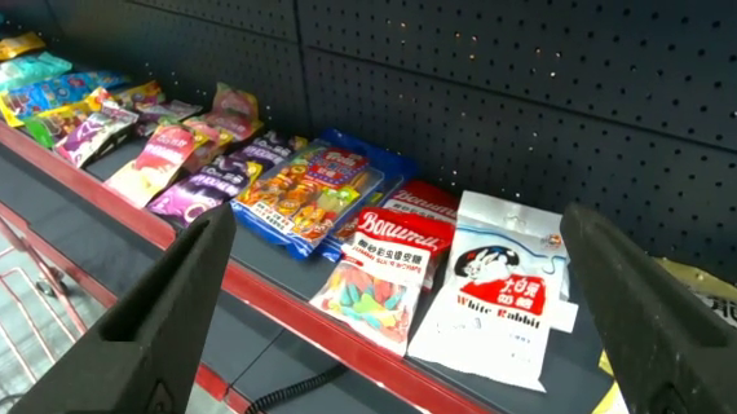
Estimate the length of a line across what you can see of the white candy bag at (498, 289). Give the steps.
Actual span ≈ 13.3 cm
Edges: (446, 274), (567, 309)
Apparent span = sqrt((567 - 446)^2 + (309 - 274)^2) = 126 px
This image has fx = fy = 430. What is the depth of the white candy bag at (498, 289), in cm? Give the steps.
Depth = focal length * actual span / apparent span = 430 * 13.3 / 126 = 45.4 cm
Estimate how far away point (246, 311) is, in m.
0.973
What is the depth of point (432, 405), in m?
0.448
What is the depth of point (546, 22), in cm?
45.4
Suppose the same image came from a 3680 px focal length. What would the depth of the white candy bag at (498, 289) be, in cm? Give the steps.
Depth = focal length * actual span / apparent span = 3680 * 13.3 / 126 = 388.4 cm
